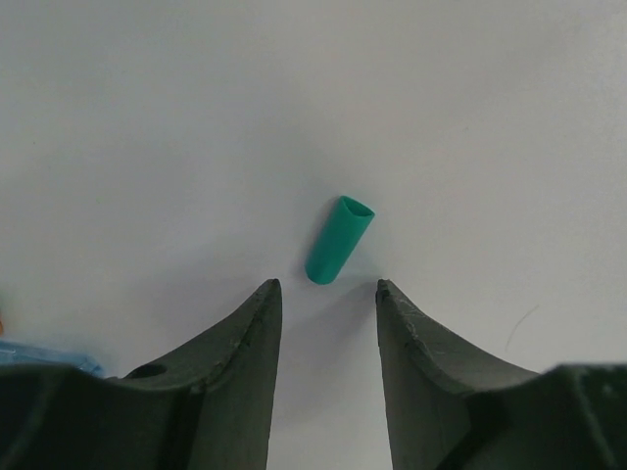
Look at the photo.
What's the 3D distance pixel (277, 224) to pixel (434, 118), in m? 0.06 meters
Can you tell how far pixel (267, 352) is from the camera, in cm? 11 centimeters
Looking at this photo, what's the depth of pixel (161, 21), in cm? 13 centimeters
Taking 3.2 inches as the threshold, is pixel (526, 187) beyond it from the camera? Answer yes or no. yes
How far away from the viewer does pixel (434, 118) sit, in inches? 5 inches
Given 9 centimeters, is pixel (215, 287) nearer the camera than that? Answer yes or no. no
